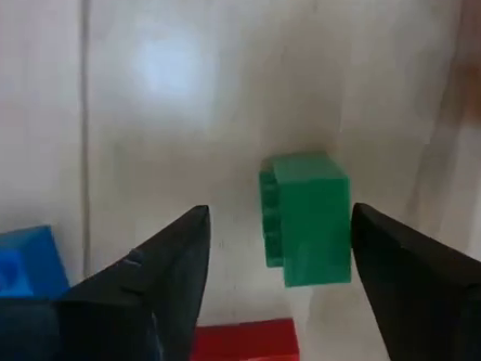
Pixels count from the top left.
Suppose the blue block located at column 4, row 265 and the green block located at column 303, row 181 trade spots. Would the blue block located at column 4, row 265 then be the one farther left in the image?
No.
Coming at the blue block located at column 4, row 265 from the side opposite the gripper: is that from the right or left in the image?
Left.
